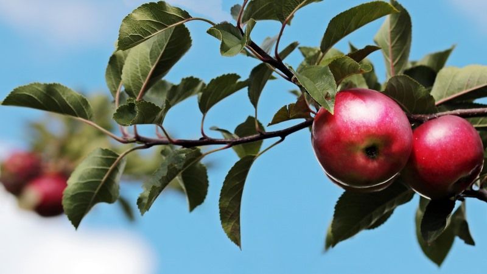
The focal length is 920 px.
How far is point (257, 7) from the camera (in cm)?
62.8
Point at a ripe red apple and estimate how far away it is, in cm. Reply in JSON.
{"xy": [361, 139], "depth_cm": 61.0}
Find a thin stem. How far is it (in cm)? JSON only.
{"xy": [104, 130], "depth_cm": 72.3}
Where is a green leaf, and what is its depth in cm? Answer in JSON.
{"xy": [234, 198], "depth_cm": 69.6}
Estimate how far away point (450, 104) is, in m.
0.718
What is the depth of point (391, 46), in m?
0.753
